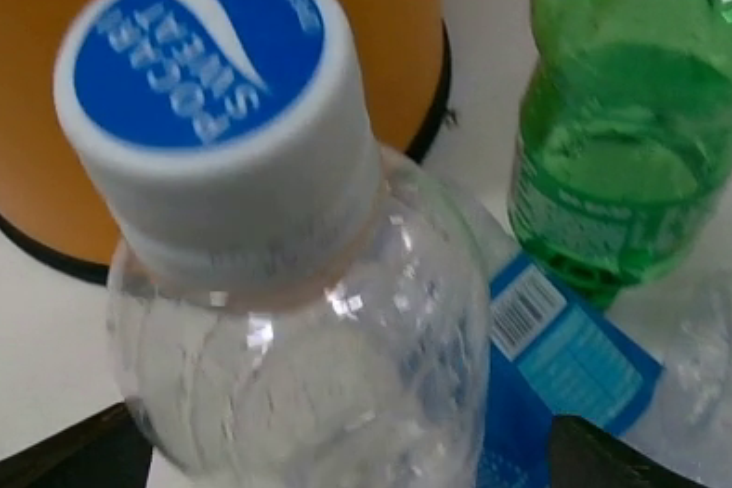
- If the green bottle near (677, 8) is pushed straight away from the blue-capped bottle near (301, 310), which way does the green bottle near (677, 8) slide in the image, right or left?
- Right.
- With left and right reversed by mistake, which of the green bottle near (677, 8) or the blue-capped bottle near (301, 310) would be picked as 'the one on the left'?
- The green bottle.
- A robot reported the green bottle near (677, 8) as the more distant object compared with the blue-capped bottle near (301, 310). Was that report accurate?
- Yes.
- If a fog effect that thickens with distance were added to this image, which of the blue-capped bottle near (301, 310) or the green bottle near (677, 8) would look more washed out?
- The green bottle.
